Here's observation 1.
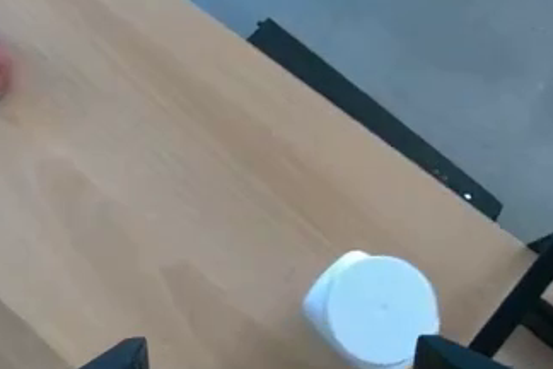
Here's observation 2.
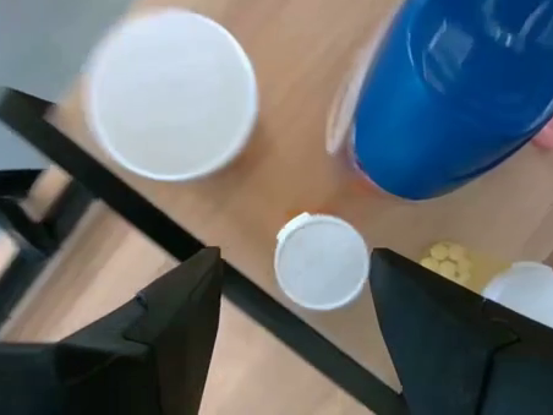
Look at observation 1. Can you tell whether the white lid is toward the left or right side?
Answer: right
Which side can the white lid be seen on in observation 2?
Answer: left
